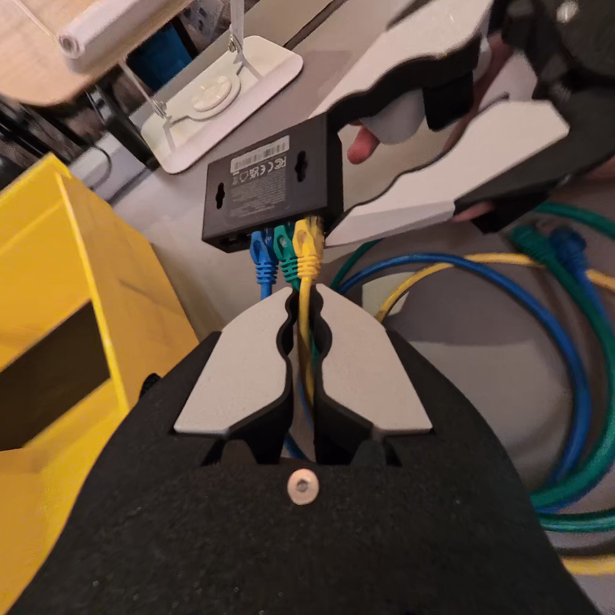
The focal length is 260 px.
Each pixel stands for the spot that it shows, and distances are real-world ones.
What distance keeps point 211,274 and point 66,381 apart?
0.141 m

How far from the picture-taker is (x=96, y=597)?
1.46 inches

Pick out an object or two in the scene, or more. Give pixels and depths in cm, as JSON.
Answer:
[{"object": "yellow bin", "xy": [66, 282], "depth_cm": 27.3}, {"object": "black switch", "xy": [273, 193], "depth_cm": 13.4}]

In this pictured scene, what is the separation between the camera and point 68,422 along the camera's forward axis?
23.5 cm

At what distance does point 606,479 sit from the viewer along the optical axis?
0.420 feet

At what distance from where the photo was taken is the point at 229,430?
0.062 metres

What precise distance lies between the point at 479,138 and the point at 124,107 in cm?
265.7

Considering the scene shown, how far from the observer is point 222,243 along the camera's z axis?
15.8cm

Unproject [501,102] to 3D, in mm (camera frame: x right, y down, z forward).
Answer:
(75, -79, 100)

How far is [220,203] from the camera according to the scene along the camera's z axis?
154mm

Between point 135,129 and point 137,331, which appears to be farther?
point 135,129

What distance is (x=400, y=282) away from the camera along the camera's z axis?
0.636 ft

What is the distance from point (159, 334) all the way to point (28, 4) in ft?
0.890

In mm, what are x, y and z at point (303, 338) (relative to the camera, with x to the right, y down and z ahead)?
(-2, 15, 123)

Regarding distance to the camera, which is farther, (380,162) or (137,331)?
(380,162)

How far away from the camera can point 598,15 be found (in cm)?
8.6

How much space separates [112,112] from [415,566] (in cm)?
46.8

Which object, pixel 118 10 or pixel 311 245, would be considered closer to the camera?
pixel 311 245
